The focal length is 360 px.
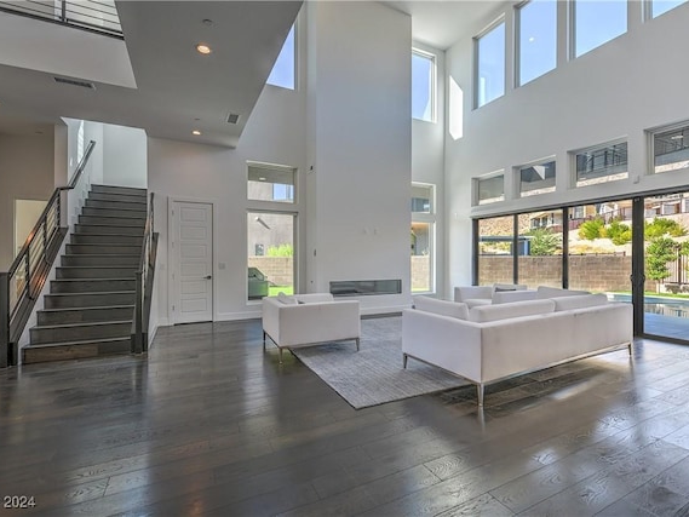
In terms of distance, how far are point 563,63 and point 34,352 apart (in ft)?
31.2

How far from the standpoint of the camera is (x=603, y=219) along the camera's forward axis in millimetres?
6104

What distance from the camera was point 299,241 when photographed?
7951 millimetres

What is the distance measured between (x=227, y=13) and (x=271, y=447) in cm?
347

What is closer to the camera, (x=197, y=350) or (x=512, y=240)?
(x=197, y=350)

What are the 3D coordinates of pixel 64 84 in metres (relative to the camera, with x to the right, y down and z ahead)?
(-3.44, -2.15, 4.50)

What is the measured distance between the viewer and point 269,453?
7.68 ft

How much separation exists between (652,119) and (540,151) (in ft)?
6.27

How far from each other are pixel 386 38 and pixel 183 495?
8937 millimetres

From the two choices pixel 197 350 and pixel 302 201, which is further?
pixel 302 201

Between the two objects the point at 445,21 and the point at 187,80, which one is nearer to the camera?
the point at 187,80

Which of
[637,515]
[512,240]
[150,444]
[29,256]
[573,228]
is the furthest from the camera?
[512,240]

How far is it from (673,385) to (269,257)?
6.61m

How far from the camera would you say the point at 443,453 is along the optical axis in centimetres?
232

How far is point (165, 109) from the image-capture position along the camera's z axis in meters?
5.21

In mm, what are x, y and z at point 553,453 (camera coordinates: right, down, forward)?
(1375, 1278, 2293)

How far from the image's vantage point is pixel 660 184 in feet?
16.9

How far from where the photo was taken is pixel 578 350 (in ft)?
12.5

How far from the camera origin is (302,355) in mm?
4628

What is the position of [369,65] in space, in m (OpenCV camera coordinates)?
(0.57, -4.27, 7.88)

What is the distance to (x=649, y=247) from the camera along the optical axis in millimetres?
5421

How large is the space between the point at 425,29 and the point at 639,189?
6.35 meters

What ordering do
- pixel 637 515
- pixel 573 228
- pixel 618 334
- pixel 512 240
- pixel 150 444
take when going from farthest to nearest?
1. pixel 512 240
2. pixel 573 228
3. pixel 618 334
4. pixel 150 444
5. pixel 637 515
